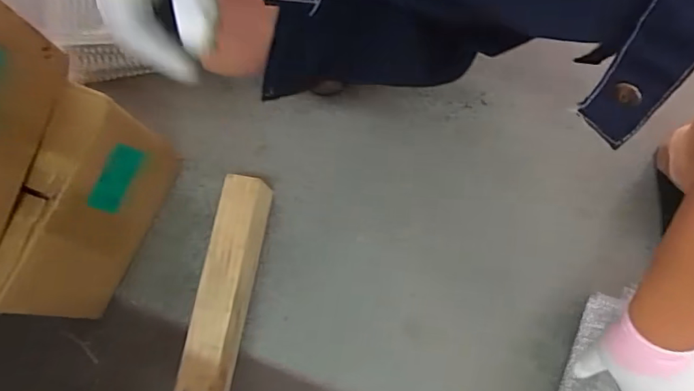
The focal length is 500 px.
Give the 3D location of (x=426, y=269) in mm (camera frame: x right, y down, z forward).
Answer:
(118, 109, 710)

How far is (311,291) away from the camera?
0.691 metres

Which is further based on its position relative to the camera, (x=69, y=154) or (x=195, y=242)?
(x=195, y=242)

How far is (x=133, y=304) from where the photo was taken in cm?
68.7

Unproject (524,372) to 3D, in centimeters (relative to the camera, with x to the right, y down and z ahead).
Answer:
(23.6, 23.4, 62.1)

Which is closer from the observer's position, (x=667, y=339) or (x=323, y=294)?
(x=667, y=339)

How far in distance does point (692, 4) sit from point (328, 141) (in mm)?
593

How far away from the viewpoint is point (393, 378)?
2.135 feet

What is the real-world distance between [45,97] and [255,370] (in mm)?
400

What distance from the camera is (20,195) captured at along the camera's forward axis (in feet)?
1.877

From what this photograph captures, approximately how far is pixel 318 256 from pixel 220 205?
150mm

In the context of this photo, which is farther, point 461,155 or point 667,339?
point 461,155

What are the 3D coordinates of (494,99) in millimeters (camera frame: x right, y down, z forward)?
(218, -141, 724)

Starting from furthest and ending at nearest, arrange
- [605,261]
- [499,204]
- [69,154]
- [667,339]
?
1. [499,204]
2. [605,261]
3. [69,154]
4. [667,339]

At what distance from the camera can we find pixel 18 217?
0.557 meters

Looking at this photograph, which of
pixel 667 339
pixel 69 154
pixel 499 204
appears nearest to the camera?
pixel 667 339

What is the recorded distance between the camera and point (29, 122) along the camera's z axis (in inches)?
21.90

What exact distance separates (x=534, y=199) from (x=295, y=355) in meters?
0.405

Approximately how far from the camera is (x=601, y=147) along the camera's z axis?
68.4cm

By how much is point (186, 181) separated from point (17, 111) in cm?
23.7

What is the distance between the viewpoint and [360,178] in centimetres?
73.8

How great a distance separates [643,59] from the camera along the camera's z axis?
20.3 centimetres

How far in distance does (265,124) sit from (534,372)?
51.2 cm
